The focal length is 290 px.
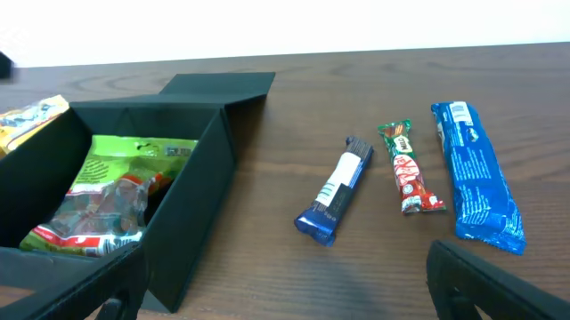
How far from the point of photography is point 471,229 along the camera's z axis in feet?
0.770

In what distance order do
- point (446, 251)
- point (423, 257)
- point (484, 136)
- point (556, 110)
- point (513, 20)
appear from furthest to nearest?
point (513, 20) → point (556, 110) → point (484, 136) → point (423, 257) → point (446, 251)

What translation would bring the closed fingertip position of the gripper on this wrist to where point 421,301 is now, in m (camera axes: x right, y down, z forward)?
(0.106, 0.074, 0.123)

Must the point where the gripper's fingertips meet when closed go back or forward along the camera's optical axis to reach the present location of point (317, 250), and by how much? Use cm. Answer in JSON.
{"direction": "forward", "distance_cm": 16.4}

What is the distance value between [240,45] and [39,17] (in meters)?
0.439

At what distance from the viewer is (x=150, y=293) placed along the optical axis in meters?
0.208

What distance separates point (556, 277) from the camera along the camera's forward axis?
0.221 metres

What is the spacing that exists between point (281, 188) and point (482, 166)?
19.3 cm

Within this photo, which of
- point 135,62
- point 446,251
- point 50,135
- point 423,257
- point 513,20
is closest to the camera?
point 446,251

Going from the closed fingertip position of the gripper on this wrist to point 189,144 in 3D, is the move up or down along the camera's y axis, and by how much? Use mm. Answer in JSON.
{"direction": "up", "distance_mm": 52}

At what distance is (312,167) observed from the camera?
0.338m

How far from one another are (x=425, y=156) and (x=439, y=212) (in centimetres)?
8.2

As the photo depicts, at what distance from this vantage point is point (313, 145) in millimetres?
366

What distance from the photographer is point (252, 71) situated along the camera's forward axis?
21.38 inches

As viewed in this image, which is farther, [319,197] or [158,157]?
[158,157]

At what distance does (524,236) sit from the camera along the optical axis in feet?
0.812

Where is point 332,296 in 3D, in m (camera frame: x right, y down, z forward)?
(0.040, 0.109, 0.227)

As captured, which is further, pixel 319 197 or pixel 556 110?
pixel 556 110

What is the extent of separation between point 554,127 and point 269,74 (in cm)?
41.2

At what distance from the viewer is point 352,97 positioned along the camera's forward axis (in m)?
0.442

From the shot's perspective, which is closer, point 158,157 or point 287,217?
point 287,217

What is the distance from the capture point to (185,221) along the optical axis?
0.246 m

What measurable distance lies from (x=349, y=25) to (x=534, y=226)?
43.8 cm

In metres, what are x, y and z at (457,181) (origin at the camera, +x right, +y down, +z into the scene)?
(0.158, 0.021, 0.259)

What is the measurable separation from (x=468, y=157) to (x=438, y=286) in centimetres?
23.1

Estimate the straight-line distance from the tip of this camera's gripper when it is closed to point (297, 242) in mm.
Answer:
178

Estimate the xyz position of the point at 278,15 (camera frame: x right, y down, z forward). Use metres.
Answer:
(-0.008, -0.275, 0.552)
